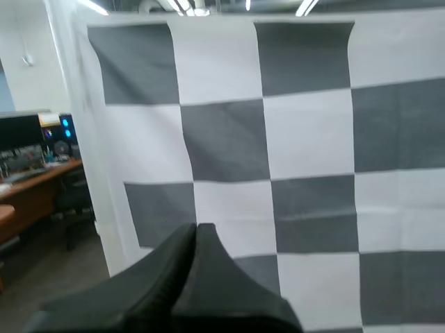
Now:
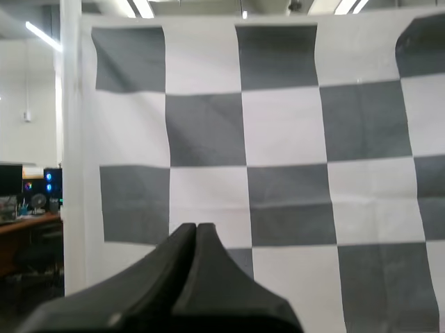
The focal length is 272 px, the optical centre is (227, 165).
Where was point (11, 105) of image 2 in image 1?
[8, 48]
